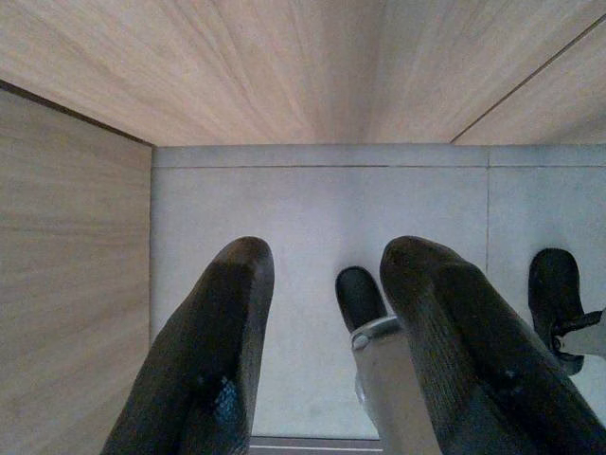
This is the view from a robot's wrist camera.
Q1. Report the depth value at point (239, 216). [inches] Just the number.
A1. 26.6

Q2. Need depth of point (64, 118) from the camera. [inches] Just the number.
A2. 18.0

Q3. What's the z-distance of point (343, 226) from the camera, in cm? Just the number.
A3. 66.0

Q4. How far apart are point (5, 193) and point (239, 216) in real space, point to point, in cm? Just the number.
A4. 34.7

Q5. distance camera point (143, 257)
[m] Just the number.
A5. 0.658

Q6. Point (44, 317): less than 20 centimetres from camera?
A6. Nope

